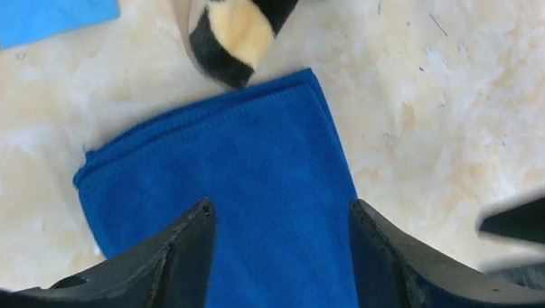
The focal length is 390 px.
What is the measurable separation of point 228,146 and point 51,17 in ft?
0.376

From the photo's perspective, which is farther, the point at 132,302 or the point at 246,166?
the point at 246,166

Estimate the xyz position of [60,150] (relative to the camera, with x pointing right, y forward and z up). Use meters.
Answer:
(-0.113, 0.209, 0.002)

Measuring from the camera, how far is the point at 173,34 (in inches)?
9.00

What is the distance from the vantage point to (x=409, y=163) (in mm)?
294

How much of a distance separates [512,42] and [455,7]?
0.228 ft

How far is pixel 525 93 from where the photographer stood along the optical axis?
0.339 meters

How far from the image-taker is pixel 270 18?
238 millimetres

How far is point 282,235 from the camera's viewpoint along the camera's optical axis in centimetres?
24.9

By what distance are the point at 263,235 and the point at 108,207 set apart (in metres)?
0.092

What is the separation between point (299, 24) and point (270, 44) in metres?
0.026

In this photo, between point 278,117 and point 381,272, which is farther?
point 278,117

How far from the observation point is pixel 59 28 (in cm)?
20.5

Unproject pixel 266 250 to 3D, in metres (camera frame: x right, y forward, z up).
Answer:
(-0.004, 0.245, -0.061)

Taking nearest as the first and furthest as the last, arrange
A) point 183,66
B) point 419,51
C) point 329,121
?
point 183,66 < point 329,121 < point 419,51

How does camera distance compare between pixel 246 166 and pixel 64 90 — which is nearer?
pixel 64 90

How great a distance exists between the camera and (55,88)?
208mm

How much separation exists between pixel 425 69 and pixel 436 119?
1.58 inches

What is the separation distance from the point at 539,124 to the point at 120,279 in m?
0.388

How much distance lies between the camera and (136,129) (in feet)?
0.716

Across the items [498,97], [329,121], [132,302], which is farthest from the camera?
[498,97]

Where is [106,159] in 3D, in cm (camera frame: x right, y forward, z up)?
(-9.0, 21.2, -0.3)

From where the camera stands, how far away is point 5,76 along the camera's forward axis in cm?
19.9
